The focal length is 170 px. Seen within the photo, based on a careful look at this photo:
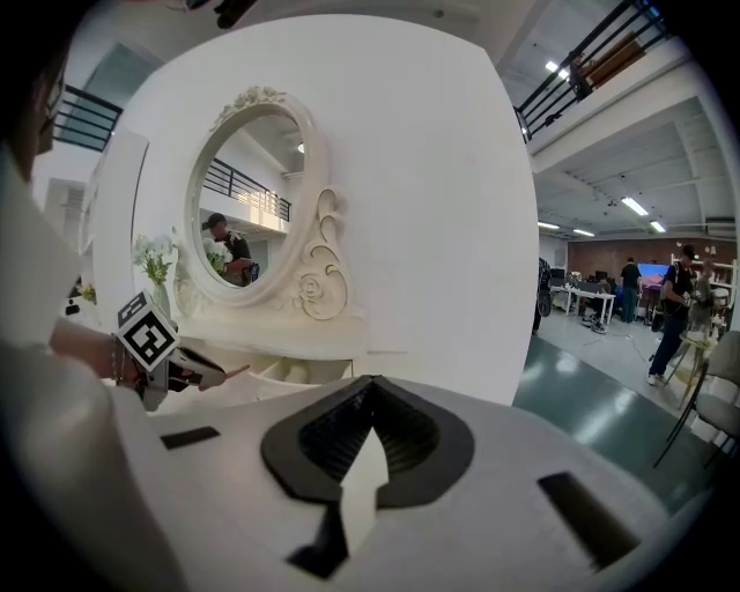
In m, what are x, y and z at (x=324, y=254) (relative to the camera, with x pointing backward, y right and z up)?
(-0.388, -0.113, 0.083)

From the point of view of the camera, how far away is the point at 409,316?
43.9cm

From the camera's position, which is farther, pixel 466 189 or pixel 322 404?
pixel 466 189

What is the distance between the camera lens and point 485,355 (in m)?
0.46

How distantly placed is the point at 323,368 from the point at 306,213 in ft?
1.10

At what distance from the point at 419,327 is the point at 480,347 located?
209 millimetres

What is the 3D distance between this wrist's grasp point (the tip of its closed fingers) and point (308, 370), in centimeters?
24.9

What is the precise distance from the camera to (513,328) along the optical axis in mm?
448

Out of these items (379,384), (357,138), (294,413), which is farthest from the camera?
(357,138)

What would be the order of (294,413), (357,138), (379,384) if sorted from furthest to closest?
(357,138), (379,384), (294,413)

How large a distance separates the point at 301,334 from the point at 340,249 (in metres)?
0.22

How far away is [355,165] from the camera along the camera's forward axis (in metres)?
0.38

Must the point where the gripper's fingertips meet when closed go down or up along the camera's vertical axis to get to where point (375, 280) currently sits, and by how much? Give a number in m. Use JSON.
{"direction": "up", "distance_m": 0.079}

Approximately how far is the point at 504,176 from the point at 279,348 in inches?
28.72

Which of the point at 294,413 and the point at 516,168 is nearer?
the point at 294,413

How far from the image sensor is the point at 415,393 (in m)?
0.08

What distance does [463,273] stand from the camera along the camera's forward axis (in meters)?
0.42

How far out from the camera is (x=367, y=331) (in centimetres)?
44.5

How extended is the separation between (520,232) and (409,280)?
378mm

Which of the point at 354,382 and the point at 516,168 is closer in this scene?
the point at 354,382

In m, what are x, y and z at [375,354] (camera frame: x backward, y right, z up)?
(-0.455, 0.005, -0.172)

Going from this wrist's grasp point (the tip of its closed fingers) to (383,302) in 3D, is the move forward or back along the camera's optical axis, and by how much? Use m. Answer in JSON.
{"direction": "forward", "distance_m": 0.326}

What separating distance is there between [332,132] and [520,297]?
2.355ft

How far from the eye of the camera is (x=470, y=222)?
408 mm

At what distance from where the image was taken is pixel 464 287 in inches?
16.93

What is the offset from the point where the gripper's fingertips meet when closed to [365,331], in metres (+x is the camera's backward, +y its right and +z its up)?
(-0.339, -0.012, -0.052)

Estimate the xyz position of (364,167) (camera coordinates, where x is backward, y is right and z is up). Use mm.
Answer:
(-383, -21, 312)
